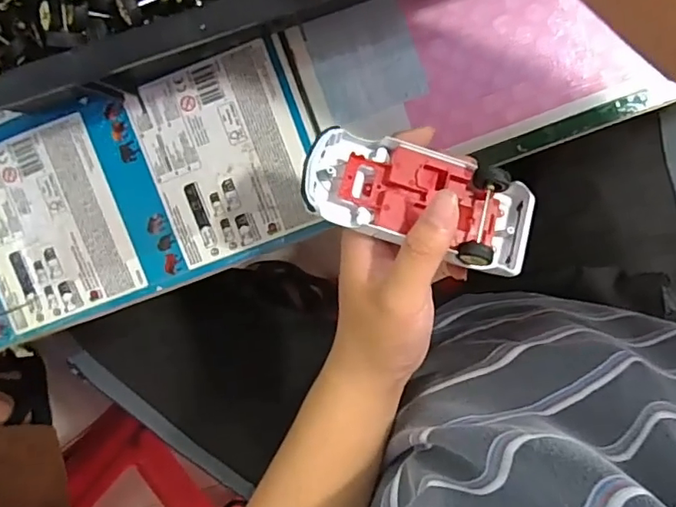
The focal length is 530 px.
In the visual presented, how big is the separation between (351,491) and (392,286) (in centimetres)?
14.4

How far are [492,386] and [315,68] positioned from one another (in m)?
0.242

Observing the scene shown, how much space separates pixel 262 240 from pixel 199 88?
0.116 metres

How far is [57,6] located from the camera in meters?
0.291

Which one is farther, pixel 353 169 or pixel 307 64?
pixel 307 64

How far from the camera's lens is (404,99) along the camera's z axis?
0.368m

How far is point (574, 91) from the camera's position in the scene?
0.361 meters

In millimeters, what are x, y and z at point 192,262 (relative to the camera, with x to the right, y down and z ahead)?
(-106, 6, 386)

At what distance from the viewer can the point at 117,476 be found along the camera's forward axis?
35.34 inches

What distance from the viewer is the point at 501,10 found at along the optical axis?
360 millimetres

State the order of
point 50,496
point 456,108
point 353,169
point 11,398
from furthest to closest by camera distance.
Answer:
point 11,398 → point 50,496 → point 456,108 → point 353,169

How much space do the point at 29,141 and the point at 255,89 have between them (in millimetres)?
169

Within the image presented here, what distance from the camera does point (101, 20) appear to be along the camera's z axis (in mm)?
301

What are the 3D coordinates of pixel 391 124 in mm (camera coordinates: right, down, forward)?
(37, -90, 371)

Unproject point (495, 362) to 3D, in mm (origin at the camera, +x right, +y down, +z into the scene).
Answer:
(102, 71, 345)

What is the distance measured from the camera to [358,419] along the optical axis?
0.316 meters

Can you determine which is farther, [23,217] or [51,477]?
[51,477]

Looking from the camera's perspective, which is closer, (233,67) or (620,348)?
(620,348)

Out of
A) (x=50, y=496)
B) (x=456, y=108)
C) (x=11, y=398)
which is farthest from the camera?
(x=11, y=398)

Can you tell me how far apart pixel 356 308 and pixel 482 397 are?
0.330 feet

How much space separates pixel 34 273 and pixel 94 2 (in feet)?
0.655

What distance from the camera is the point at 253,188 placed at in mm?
380

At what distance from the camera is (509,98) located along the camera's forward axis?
1.203ft
